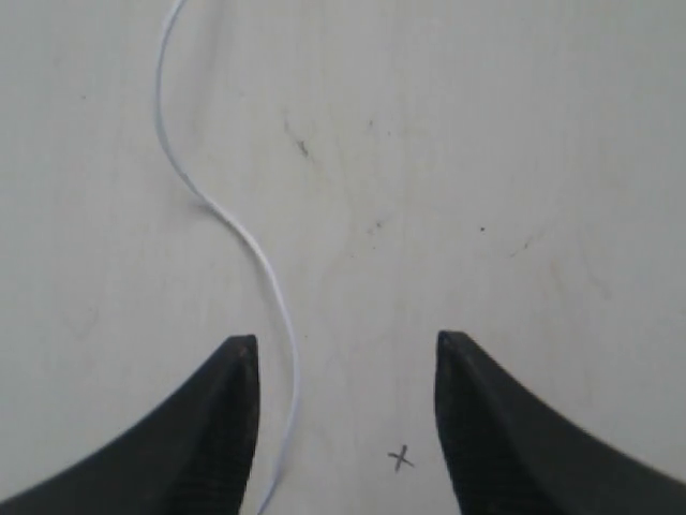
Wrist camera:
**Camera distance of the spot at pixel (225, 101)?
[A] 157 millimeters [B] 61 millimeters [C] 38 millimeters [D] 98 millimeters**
[A]

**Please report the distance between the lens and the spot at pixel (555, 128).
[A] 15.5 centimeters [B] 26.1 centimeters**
[A]

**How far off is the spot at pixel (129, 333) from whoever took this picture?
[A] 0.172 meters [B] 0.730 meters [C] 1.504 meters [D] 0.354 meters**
[A]

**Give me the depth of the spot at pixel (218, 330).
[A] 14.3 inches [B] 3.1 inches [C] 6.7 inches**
[C]

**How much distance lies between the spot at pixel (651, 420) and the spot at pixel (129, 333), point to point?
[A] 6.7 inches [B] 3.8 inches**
[A]

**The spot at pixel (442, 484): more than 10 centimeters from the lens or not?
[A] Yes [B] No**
[A]

